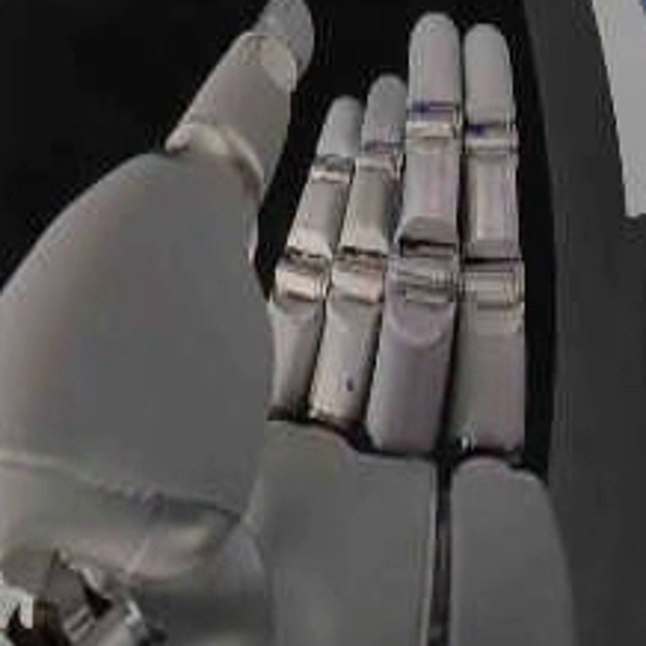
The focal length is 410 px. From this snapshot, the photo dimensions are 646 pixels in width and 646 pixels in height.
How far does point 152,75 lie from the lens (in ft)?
2.03

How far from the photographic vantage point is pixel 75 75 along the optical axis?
637mm

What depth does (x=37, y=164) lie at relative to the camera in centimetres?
64.4

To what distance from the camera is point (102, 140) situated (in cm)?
63.0

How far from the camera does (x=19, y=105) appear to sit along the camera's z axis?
2.129ft

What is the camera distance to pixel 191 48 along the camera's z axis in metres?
0.61

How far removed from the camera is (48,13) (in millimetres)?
643
